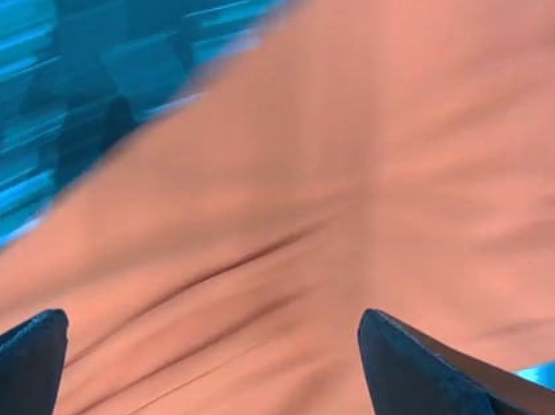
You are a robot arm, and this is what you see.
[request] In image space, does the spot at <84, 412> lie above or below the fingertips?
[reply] below
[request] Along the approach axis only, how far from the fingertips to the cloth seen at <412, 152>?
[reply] 5 inches
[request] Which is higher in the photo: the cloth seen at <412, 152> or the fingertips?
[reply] the cloth seen at <412, 152>
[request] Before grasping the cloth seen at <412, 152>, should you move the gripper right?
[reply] yes
